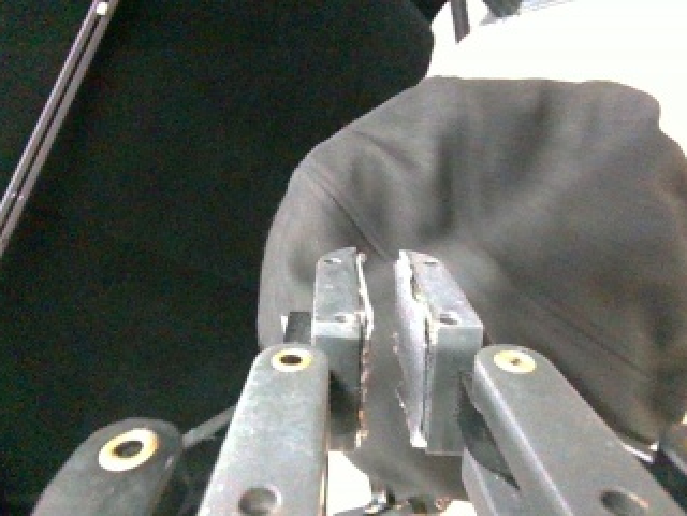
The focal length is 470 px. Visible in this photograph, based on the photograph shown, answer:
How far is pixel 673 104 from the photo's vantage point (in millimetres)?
399

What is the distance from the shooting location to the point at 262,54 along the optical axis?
1.139 m

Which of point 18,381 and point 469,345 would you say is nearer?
point 469,345

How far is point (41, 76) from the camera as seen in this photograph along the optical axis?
92.8 centimetres

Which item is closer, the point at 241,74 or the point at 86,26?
the point at 86,26

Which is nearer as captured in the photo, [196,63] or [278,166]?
[196,63]

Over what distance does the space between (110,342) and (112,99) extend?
596mm

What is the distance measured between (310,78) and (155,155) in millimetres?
439

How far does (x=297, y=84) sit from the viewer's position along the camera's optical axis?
1201 millimetres

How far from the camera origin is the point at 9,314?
1.049m

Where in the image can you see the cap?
[529, 216]

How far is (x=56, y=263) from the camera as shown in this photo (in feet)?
3.487

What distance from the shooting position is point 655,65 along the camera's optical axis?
0.421 m

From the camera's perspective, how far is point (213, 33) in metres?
1.073

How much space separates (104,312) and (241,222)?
409 millimetres

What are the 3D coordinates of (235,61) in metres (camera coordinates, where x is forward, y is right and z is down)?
(1.112, -0.261, -0.472)

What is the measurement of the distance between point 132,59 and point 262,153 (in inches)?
14.33

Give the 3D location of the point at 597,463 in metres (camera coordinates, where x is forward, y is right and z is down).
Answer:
(0.054, 0.029, 0.023)
